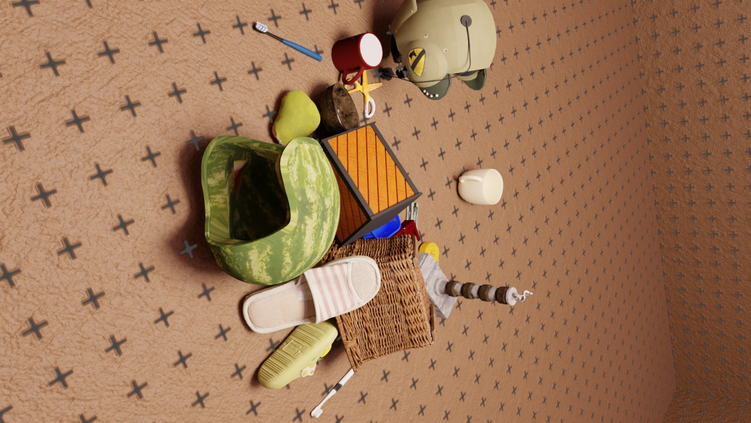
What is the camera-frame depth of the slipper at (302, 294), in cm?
98.3
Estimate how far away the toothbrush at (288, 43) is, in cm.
105.8
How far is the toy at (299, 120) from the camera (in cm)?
104.5
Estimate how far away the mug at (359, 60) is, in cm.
114.1
